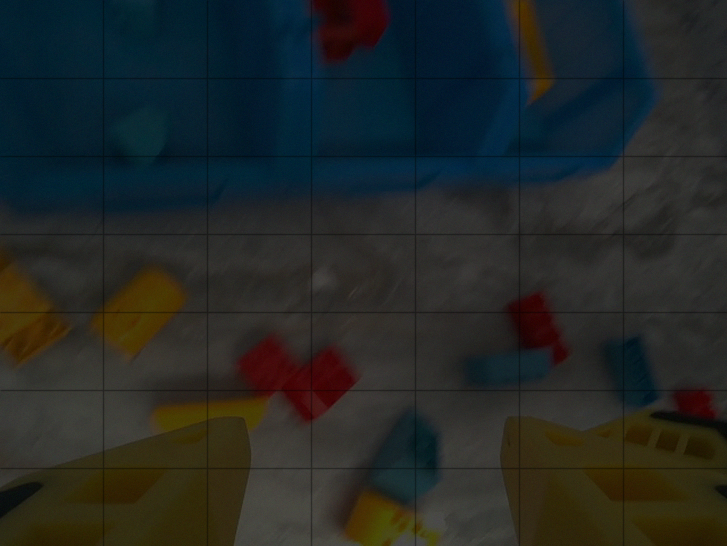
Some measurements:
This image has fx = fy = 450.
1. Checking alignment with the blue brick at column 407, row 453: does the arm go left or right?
right
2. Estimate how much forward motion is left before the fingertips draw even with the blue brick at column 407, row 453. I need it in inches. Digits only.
5.7
